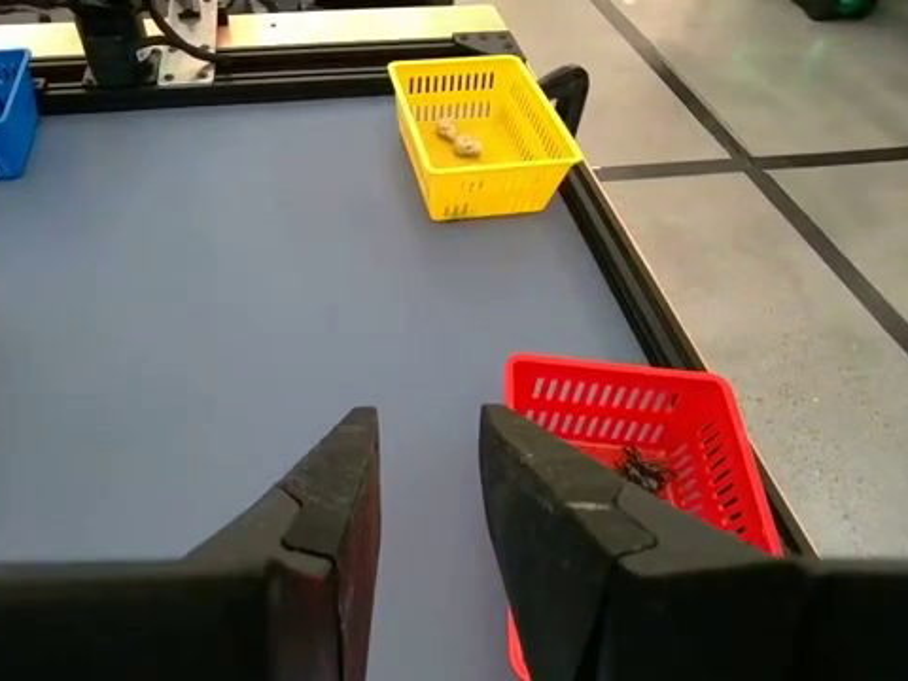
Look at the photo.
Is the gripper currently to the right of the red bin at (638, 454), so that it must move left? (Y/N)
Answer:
N
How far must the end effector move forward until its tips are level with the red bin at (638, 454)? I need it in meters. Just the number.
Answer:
0.196
